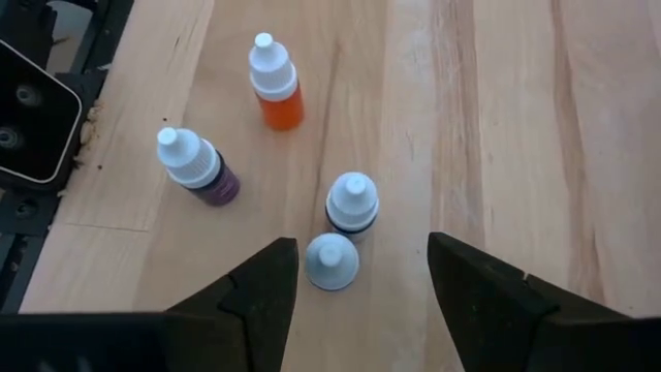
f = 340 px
[INFO] the orange bottle located at column 276, row 89–the spot at column 388, row 322 distance: 10 centimeters
[INFO] white-capped bottle pixel: column 331, row 260
[INFO] dark bottle pixel: column 352, row 204
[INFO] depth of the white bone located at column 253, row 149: Not in frame
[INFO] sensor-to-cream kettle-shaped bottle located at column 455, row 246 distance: No cream kettle-shaped bottle in this image
